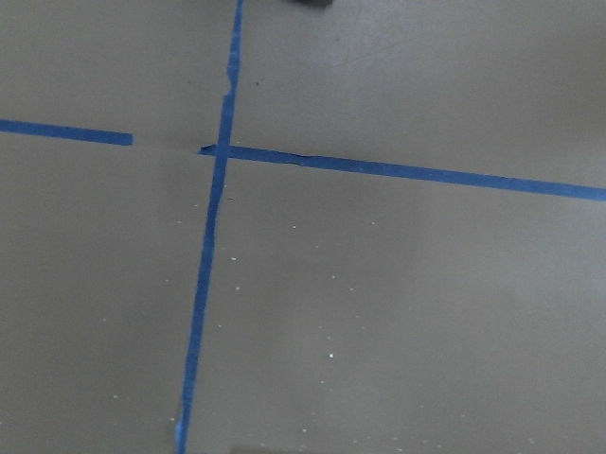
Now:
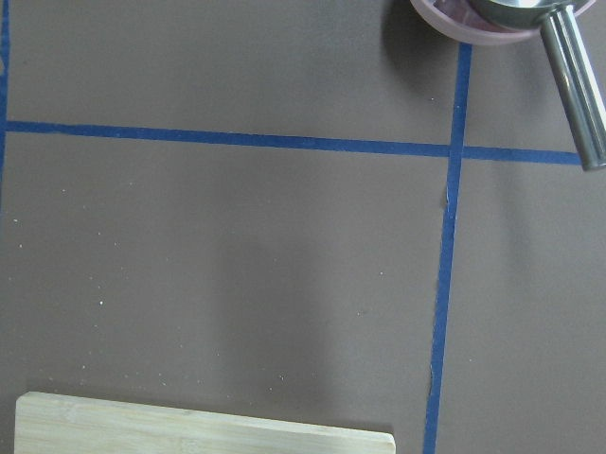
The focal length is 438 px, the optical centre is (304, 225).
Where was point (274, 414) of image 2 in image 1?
out of view
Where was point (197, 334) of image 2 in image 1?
[440, 393]
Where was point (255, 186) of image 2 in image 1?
[509, 234]
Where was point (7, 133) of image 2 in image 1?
[229, 160]
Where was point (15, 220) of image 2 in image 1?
[233, 259]
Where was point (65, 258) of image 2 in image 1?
[290, 304]
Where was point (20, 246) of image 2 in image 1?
[235, 288]
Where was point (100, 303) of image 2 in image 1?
[330, 356]
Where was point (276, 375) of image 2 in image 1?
[526, 438]
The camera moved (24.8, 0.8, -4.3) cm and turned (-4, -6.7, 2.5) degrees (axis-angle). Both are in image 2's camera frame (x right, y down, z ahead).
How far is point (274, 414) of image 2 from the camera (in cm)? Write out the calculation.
Match in image 1: out of view, so can't triangulate
Depth ≈ 38.0 cm
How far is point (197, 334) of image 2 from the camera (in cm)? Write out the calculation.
Match in image 1: (440, 393)
Lens distortion: small
Without the rotation = (440, 393) rotated by (4, 6.7, -2.5) degrees = (501, 358)
Shift in x = 501 − 197 = 304 px
Pixels from centre = 501 − 304 = 197 px
Depth = (focal length × move right − pixels from centre × move ahead) ÷ shift = (438 × 24.8 − 197 × (-4.3)) ÷ 304 = (10862.4 − (-847.1)) ÷ 304 = 11709.5 ÷ 304 = 38.5 cm
